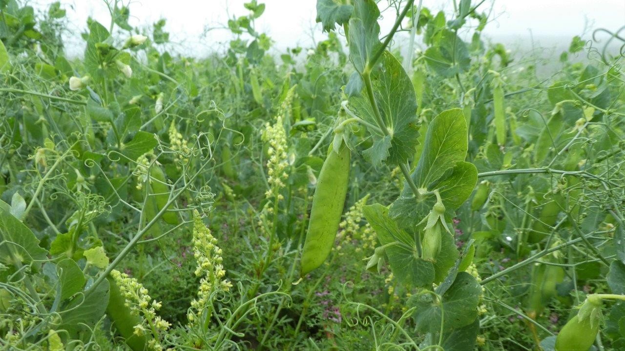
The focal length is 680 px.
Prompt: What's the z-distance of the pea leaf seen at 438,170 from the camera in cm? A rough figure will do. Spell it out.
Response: Thirty centimetres

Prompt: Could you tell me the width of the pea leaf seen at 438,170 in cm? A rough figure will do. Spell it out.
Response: Three centimetres

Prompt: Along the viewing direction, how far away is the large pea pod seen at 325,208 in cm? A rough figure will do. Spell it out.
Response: Thirty-four centimetres

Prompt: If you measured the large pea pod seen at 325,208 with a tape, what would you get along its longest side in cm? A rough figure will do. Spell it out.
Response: Seven centimetres

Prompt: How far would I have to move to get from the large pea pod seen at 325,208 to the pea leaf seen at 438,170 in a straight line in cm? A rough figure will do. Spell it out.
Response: Seven centimetres

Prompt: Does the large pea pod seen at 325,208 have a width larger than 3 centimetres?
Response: No

